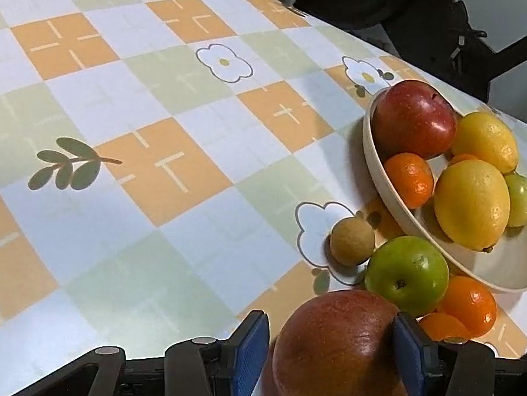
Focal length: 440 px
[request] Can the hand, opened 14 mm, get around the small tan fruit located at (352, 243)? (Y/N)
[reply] N
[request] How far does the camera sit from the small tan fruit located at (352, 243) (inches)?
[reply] Looks like 9.2 in.
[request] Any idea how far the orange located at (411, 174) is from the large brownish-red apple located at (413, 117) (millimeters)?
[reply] Around 39 mm, point to point.
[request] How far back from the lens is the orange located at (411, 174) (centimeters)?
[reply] It's roughly 27.8 cm from the lens.
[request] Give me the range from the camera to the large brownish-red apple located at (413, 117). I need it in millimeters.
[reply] Depth: 283 mm.
